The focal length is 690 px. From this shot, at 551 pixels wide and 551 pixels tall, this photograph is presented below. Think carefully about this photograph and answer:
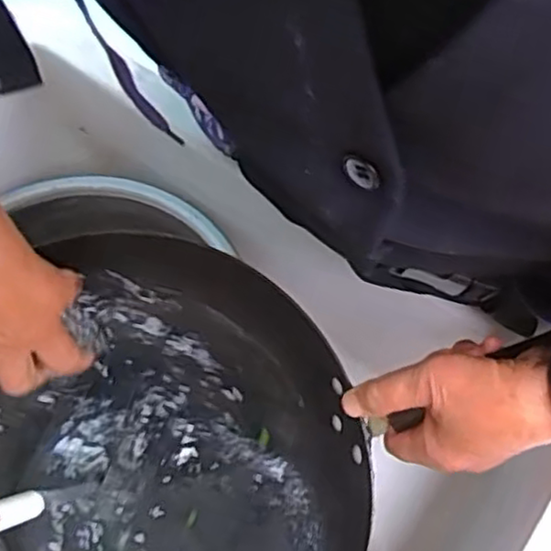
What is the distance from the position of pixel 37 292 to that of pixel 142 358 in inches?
4.58

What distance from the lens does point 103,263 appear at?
486 mm

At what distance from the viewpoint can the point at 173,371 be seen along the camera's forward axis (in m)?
0.51

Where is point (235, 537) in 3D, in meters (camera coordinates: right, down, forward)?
(-0.026, 0.177, 0.467)

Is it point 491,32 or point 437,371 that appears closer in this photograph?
point 491,32

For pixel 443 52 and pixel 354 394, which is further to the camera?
pixel 354 394

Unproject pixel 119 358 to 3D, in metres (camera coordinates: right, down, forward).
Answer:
(-0.111, 0.060, 0.507)

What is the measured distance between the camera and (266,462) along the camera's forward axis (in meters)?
0.48

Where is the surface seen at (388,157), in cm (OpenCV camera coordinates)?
(3.4, -3.6, 20.5)

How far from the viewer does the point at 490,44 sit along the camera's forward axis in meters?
0.13

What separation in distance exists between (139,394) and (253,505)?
4.51 inches

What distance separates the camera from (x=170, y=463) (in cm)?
49.2

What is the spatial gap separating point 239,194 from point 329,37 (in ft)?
1.19

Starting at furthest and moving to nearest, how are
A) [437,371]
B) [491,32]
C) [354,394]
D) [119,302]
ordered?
[119,302], [354,394], [437,371], [491,32]

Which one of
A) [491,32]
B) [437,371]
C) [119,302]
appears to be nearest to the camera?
[491,32]

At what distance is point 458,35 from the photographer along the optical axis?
135 millimetres

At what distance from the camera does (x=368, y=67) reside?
6.91 inches

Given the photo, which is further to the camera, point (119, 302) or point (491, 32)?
point (119, 302)

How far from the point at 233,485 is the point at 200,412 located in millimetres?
56

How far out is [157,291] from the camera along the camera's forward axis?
0.50 meters

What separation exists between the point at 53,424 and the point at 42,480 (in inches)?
1.48

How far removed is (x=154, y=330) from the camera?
0.50 m

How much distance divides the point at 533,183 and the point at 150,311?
1.182 ft
